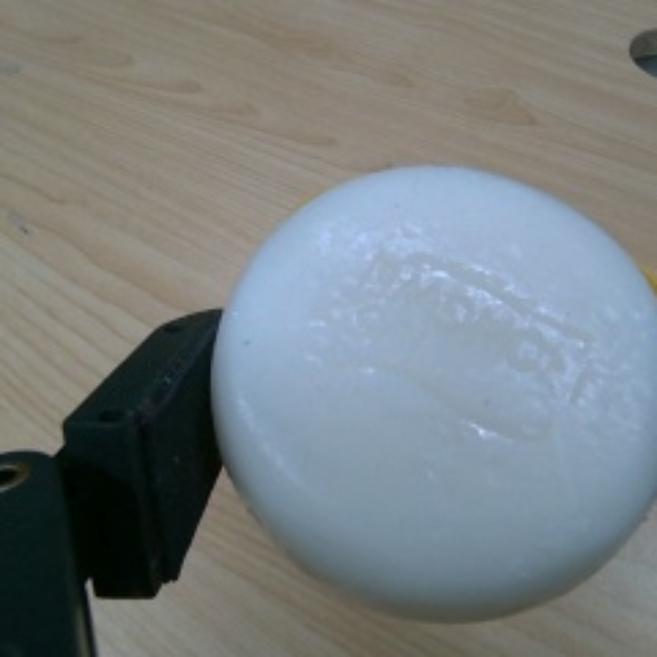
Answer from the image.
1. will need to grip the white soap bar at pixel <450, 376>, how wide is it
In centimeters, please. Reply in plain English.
My estimate is 6.1 cm.
